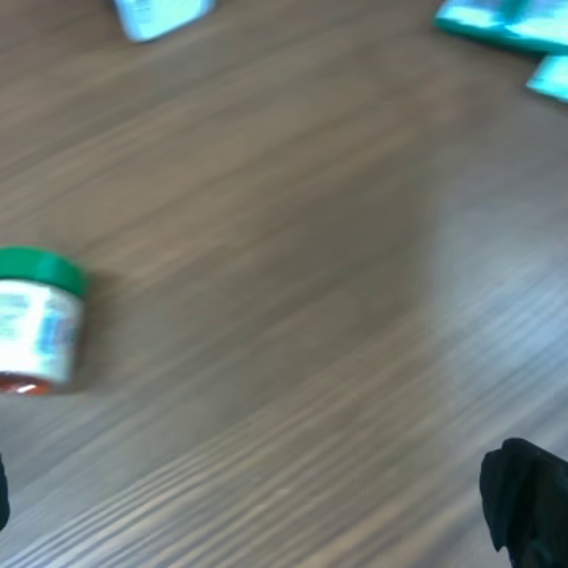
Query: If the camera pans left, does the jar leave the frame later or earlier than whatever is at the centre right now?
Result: Later
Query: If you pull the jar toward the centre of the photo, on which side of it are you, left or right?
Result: Right
